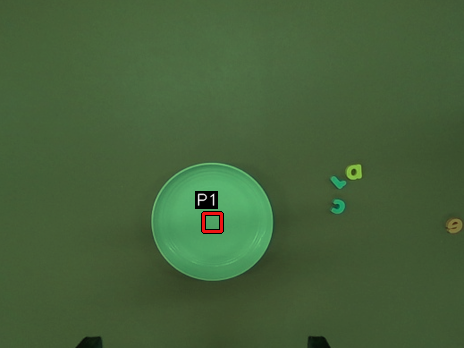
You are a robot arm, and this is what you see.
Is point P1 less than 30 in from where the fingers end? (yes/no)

Yes

